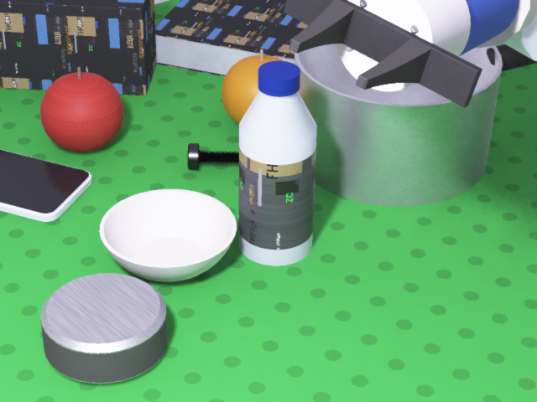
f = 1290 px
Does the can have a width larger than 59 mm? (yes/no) Yes
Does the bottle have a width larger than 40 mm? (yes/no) Yes
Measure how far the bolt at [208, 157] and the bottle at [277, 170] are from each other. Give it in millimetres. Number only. 162
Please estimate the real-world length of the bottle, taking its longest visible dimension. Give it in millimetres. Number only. 157
